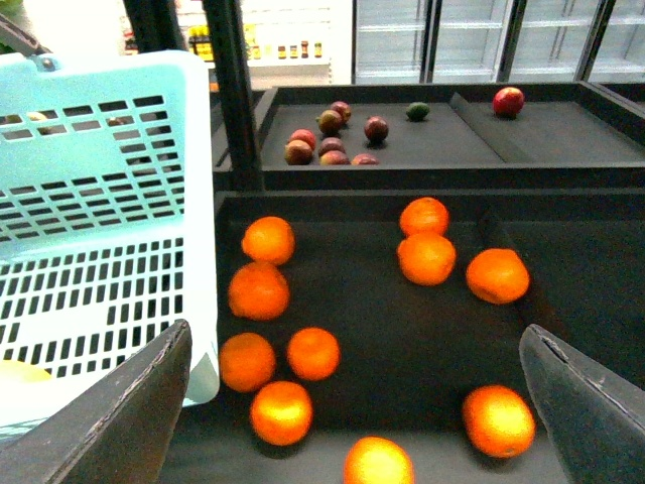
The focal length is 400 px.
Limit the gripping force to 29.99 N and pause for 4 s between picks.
How much distance separates the camera from the spot at (167,117)? Report lengths in meters. 0.380 m
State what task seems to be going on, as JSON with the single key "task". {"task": "picking and sorting oranges"}
does the spot at (504,301) sit closer to the lens than the spot at (245,367) does
Reply YES or NO. NO
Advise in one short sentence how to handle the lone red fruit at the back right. Grip it gently around its middle so it doesn't bruise or roll away.
I'd like the distance from the camera to the basket wall near (102,223). Report lengths in meters. 0.463 m
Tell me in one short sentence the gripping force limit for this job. The gripping force limit is 29.99 N.
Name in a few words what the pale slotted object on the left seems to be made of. Moulded plastic
